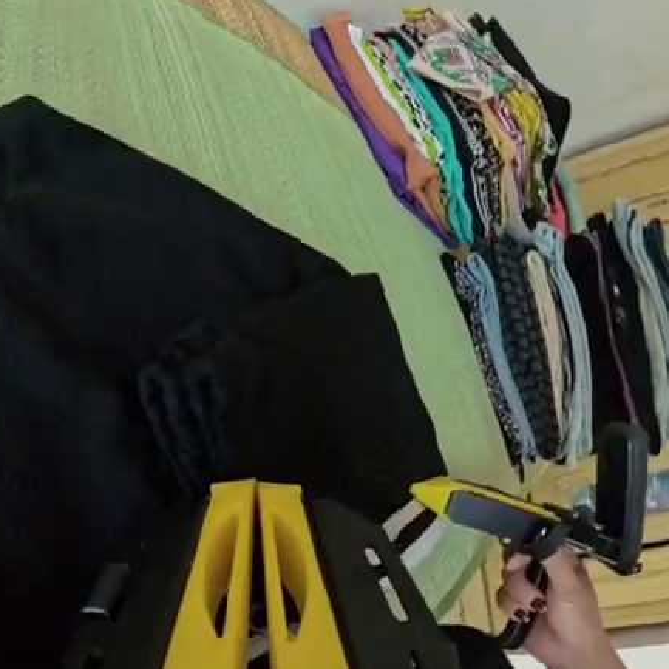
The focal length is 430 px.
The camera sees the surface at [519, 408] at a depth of 89.1 cm.
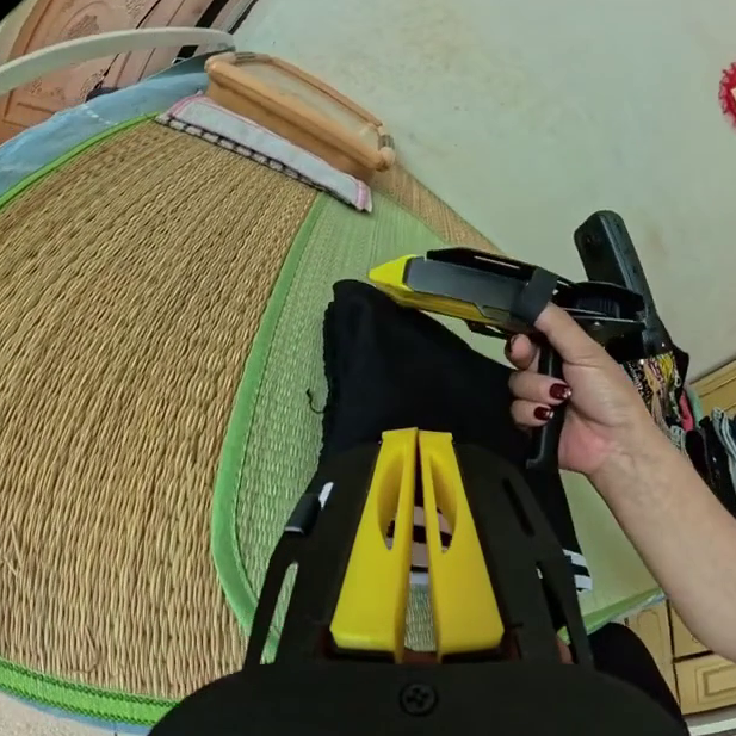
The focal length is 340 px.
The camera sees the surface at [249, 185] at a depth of 42.2 cm.
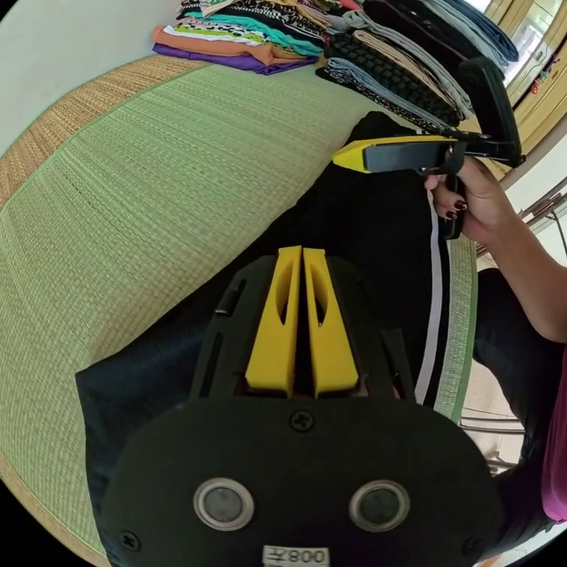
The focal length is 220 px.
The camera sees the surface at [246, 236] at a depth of 26.3 cm.
